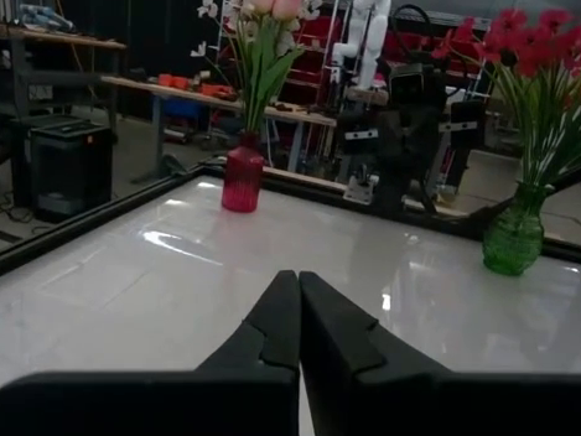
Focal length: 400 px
Query: Who is nearer to the camera, the surface at (x=42, y=385) or the green vase at (x=514, y=234)?
Result: The surface at (x=42, y=385)
Query: What is the direct line distance between the green vase at (x=514, y=234) and the surface at (x=16, y=47)? Roughly is fine. Write numbers in words.
Result: One hundred forty-two inches
Query: Which one is closer up, the surface at (x=268, y=258) or the surface at (x=191, y=87)?
Result: The surface at (x=268, y=258)
Query: What depth would a depth sensor at the camera report for the surface at (x=128, y=166)? Roughly is fine. Write numbers in words.
Result: One hundred thirty-eight inches
Query: What is the distance between the camera and the surface at (x=414, y=68)? Roughly is fine. Write numbers in words.
Result: Twenty-two inches
Query: Which is nearer to us in this shot, the surface at (x=16, y=47) or the surface at (x=76, y=301)?
Result: The surface at (x=76, y=301)
Query: What's the spatial distance between the surface at (x=191, y=87) and the surface at (x=268, y=258)? Roughly is fine. Write numbers in words.
Result: One hundred twelve inches
